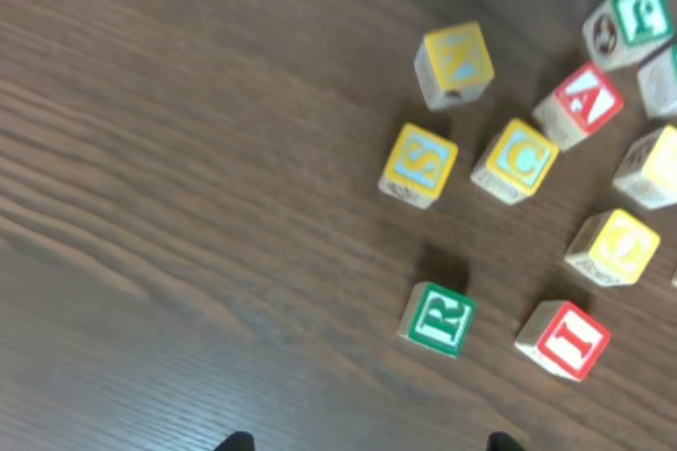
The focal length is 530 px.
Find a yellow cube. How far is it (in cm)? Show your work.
Pixel: (420, 161)
Endpoints: (403, 201), (432, 135)
Span in pixels = sqrt((432 - 403)^2 + (201 - 135)^2) = 72 px
True span ≈ 3.6 cm
Depth = focal length * true span / span in pixels = 530 * 3.6 / 72 = 26.5 cm
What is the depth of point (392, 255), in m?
0.29
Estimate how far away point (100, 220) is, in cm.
27.9
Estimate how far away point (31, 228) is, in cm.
27.6
